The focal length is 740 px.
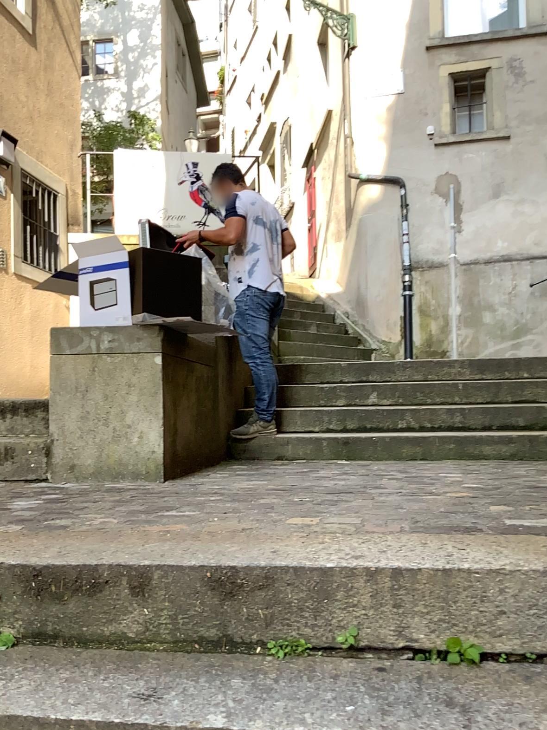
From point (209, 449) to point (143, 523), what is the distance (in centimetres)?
189

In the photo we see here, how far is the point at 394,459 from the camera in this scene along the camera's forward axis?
151 inches

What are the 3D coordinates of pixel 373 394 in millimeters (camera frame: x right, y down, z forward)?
(642, 187, 4759)

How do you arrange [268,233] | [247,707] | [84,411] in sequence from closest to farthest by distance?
[247,707], [84,411], [268,233]

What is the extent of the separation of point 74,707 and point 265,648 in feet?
1.28

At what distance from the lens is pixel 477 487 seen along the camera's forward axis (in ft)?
8.20

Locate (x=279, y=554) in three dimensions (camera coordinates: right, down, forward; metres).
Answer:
(0.01, 0.38, 1.50)

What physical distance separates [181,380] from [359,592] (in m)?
1.99

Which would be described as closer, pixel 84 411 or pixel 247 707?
pixel 247 707

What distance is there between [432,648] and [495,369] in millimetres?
3674

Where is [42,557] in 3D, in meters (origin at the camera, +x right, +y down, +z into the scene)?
(-0.49, 0.41, 1.57)

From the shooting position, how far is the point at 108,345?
10.4 ft

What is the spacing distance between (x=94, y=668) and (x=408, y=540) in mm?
683

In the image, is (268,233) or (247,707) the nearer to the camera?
(247,707)

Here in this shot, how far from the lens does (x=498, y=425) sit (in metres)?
4.17

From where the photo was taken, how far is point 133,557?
1534 millimetres

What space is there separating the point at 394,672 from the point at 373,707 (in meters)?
0.15

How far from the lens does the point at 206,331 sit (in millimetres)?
3279

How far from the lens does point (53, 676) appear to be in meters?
1.35

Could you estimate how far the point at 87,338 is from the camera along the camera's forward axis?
318 cm

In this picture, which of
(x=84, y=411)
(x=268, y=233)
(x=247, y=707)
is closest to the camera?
(x=247, y=707)

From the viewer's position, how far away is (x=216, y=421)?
405 cm
